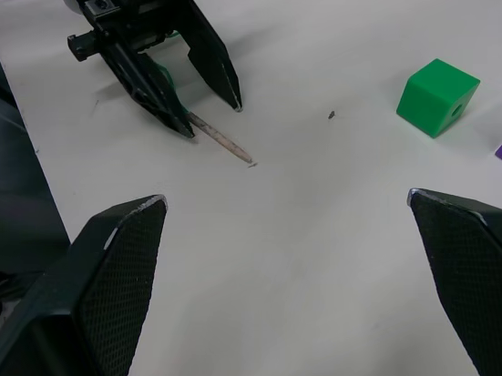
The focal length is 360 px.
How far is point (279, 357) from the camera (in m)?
0.138
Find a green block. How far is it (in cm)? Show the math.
Location: (436, 97)
Endpoints: (417, 127), (452, 66)
Apparent size = √((452 − 417)² + (127 − 66)²) = 70 px
True size ≈ 3.9 cm
Distance from the camera = focal length × true size ÷ apparent size = 360 × 3.9 ÷ 70 = 20.1 cm
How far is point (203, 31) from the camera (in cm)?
21.7
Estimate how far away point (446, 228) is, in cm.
8.3
